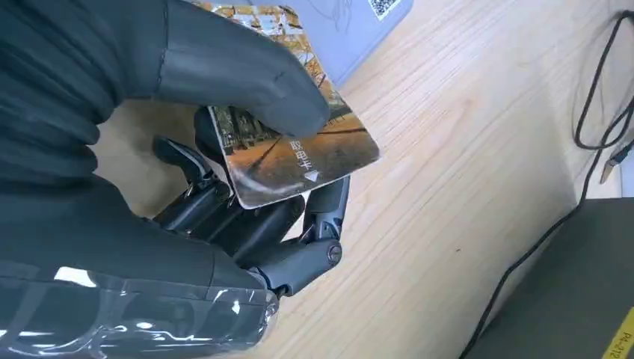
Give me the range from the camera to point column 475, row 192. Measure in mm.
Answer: roughly 290mm
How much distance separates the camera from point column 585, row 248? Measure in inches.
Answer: roughly 13in
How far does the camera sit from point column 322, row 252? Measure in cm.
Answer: roughly 13cm
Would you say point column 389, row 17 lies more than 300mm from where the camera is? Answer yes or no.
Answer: no
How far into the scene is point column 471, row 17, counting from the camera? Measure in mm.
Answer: roughly 243mm
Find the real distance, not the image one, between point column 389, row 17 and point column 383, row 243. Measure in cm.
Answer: roughly 15cm
